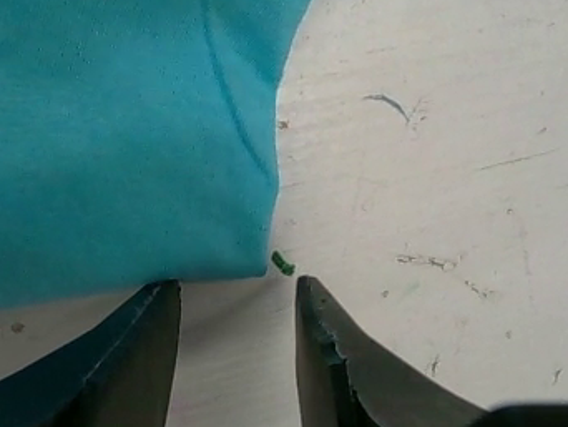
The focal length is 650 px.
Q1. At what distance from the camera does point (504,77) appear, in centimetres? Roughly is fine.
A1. Estimated at 16 cm.

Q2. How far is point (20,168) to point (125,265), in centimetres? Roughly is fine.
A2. Roughly 3 cm in a straight line.

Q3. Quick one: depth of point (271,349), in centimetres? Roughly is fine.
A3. Its depth is about 17 cm.

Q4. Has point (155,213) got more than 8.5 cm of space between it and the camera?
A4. Yes.

